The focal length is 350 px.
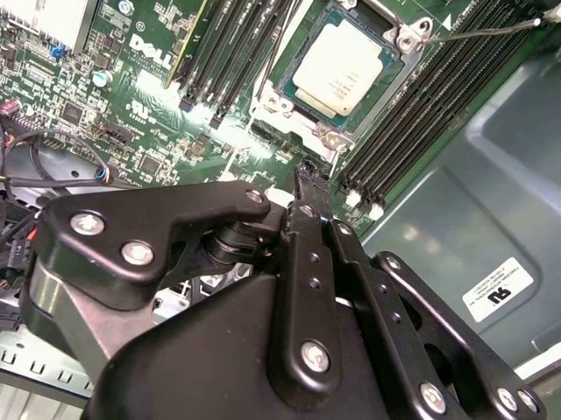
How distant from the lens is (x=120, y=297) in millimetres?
66

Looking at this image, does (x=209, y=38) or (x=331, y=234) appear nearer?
(x=331, y=234)

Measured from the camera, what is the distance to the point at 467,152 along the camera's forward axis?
214mm

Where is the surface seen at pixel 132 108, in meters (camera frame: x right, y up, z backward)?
(-0.096, 0.066, -0.225)

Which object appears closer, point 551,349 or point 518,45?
point 551,349

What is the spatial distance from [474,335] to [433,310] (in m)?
0.01

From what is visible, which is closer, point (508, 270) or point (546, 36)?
point (508, 270)

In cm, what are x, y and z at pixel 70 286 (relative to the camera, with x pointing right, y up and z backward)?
(-4.1, -1.5, -6.7)

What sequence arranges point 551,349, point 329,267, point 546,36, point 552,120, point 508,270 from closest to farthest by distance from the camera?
point 329,267, point 551,349, point 508,270, point 552,120, point 546,36

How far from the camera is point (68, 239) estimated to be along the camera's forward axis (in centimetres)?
6.4

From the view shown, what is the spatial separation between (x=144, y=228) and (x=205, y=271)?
0.115 feet

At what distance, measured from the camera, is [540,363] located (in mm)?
119

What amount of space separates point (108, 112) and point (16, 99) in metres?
0.06

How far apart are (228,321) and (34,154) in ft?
0.79

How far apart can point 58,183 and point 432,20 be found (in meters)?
0.26

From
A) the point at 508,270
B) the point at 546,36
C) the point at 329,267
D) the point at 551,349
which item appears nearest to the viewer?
the point at 329,267

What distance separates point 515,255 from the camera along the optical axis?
0.15m

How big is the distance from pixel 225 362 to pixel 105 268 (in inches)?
1.10

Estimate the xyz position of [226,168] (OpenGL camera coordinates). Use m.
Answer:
(-0.037, 0.028, -0.246)

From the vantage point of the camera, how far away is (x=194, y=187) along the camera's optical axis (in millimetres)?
103

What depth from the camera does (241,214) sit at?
0.10 meters

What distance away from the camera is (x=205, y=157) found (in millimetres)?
242

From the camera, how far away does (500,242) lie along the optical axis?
163 mm
